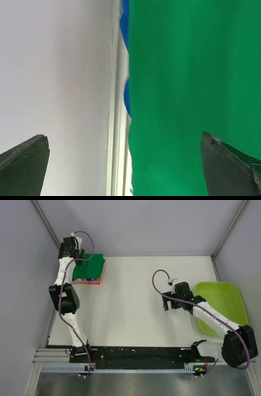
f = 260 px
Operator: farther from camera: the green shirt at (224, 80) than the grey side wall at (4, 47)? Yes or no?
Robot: No.
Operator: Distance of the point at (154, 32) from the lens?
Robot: 20.8 centimetres.
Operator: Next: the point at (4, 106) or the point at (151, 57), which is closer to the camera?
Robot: The point at (151, 57).
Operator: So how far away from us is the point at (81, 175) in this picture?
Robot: 37.5 centimetres.
